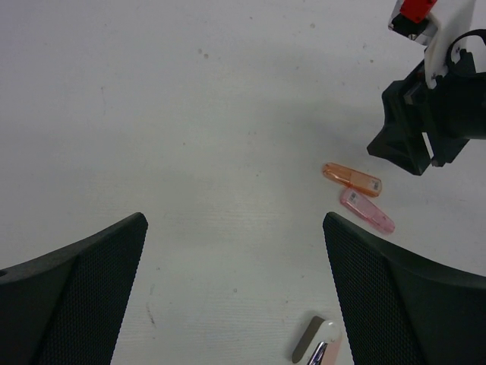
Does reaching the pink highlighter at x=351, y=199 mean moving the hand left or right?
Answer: I'm going with right.
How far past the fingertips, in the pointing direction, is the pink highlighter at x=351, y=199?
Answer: That'd be 16.4 centimeters.
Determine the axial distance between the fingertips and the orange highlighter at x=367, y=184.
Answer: About 18.5 centimeters along the axis.
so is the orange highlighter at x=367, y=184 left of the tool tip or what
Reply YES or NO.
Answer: NO
